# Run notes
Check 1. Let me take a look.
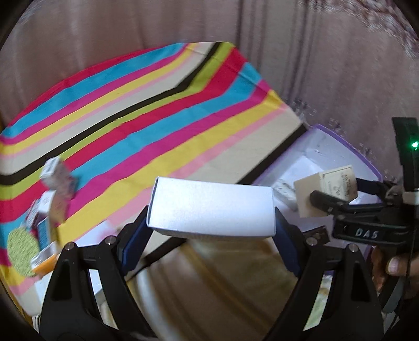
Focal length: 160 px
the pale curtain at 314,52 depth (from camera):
52 cm
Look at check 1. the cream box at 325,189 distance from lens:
15 cm
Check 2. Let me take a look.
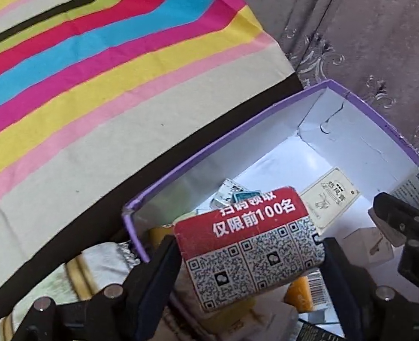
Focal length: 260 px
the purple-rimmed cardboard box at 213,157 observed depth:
22 cm
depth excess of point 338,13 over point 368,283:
52 cm
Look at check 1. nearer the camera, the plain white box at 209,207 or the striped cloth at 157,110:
the plain white box
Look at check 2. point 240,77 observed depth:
28 cm
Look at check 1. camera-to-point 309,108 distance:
73 cm
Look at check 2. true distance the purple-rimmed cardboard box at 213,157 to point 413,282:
17 cm
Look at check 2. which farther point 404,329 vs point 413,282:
point 413,282
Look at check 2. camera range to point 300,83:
30 cm
